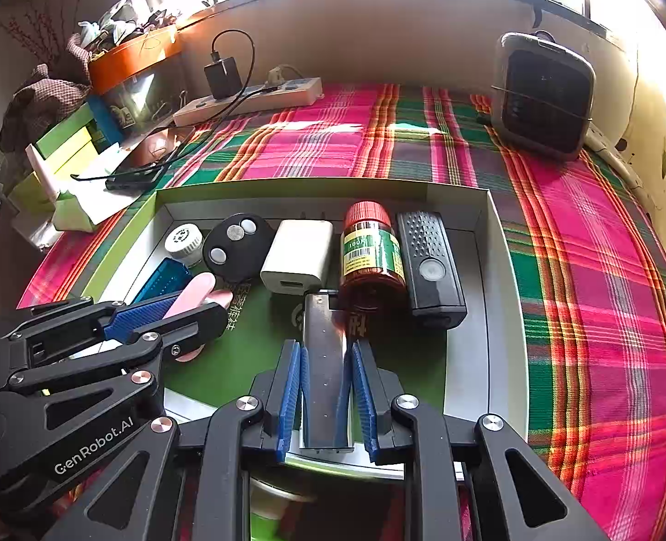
How far does the spot at (145, 232) lie from the point of view of this shot, in centimeters? Leave out the unit.
18.2

Which one is more in the foreground, the spot at (476, 363) or the spot at (338, 142)?
spot at (476, 363)

How far off is the spot at (499, 389) from whoever took this picture, in centimeters? Leave out the unit.
9.9

